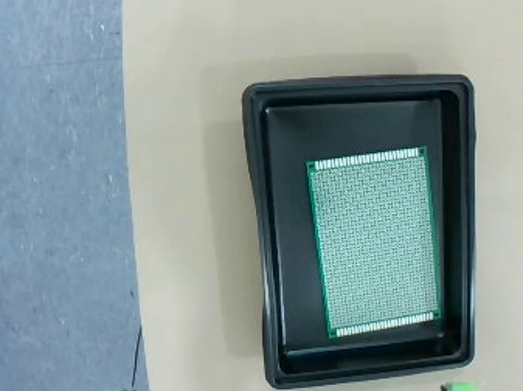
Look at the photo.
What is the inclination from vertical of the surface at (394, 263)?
89 degrees

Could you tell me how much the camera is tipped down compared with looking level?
83 degrees

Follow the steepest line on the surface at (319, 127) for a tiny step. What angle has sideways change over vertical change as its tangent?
88 degrees

